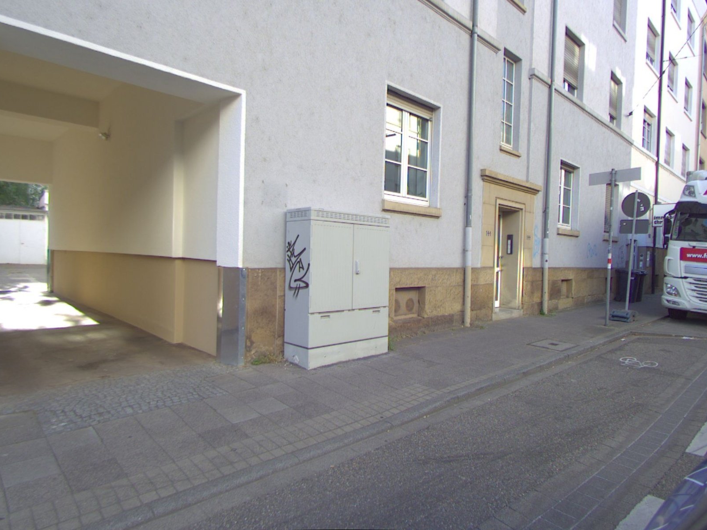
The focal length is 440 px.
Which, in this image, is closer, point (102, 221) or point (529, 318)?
point (102, 221)

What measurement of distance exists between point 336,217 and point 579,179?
990 cm

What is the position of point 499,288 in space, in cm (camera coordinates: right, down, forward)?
(343, 54, 1040)

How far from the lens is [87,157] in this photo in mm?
9524

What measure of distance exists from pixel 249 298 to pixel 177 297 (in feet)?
5.70

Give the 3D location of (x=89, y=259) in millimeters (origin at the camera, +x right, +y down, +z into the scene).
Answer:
(-5930, -112, 9751)

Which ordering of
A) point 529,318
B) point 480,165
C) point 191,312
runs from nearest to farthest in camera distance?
point 191,312 < point 480,165 < point 529,318

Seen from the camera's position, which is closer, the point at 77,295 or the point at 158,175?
the point at 158,175

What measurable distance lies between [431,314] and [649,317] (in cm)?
649

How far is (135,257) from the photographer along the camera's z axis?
753 centimetres

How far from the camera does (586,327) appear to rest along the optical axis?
8620 mm

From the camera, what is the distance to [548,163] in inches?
427

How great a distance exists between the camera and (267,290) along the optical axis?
5.31 metres

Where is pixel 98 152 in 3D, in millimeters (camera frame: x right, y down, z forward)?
(-5197, -2207, 8854)

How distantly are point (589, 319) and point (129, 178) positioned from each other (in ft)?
31.8

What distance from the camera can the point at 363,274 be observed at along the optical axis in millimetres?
5688

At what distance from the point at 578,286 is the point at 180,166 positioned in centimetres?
1093

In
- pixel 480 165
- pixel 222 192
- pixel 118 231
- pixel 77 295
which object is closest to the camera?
pixel 222 192

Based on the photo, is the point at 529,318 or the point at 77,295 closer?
the point at 529,318

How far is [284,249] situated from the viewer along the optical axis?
5510 mm

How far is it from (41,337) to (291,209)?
4151mm

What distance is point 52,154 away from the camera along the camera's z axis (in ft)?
40.2

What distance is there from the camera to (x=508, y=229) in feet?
33.6
